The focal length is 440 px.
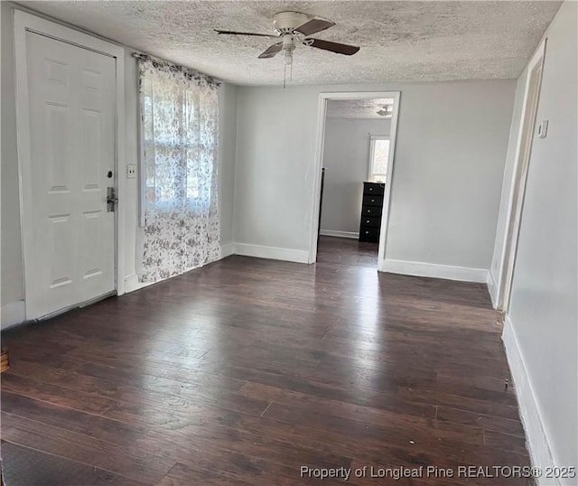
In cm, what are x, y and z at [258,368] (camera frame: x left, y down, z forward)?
(19, 78, 272)

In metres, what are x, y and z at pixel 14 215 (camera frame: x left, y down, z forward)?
(1.91, -0.19, 3.03)

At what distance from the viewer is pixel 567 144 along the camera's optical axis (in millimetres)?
2061

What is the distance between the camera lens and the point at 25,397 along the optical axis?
2266 mm

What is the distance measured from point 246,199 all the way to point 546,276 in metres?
4.34

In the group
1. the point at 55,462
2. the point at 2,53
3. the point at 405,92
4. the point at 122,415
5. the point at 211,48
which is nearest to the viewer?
the point at 55,462

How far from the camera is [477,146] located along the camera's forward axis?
489 centimetres

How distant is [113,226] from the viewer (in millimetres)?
3922

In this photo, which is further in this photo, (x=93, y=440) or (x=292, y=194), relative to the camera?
(x=292, y=194)

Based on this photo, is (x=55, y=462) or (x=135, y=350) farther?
(x=135, y=350)

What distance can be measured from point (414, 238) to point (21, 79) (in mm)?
4192

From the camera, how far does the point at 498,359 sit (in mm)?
2996

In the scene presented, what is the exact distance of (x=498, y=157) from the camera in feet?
15.9

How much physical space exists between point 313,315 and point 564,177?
222 centimetres

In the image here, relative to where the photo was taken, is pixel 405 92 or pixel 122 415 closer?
pixel 122 415

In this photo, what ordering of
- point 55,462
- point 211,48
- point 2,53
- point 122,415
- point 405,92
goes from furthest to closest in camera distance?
point 405,92
point 211,48
point 2,53
point 122,415
point 55,462

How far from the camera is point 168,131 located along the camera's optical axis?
173 inches

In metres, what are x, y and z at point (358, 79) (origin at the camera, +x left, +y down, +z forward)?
(-0.79, -1.86, 4.96)

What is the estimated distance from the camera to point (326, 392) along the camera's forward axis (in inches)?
97.3

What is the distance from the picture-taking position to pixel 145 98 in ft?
13.3

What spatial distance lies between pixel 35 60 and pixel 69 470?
2671 mm

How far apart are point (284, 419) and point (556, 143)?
202cm

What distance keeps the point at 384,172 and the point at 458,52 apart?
4.45 m
